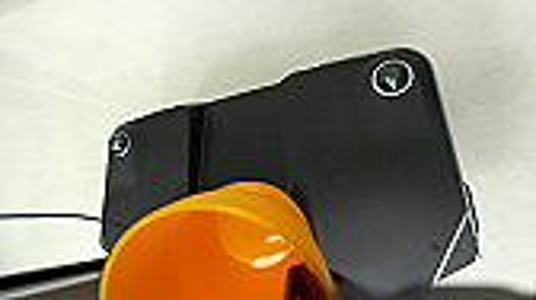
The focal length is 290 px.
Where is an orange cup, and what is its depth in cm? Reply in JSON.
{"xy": [215, 247], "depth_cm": 16.2}
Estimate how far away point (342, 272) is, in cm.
39.4
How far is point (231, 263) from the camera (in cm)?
16.4
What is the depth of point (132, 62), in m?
1.035
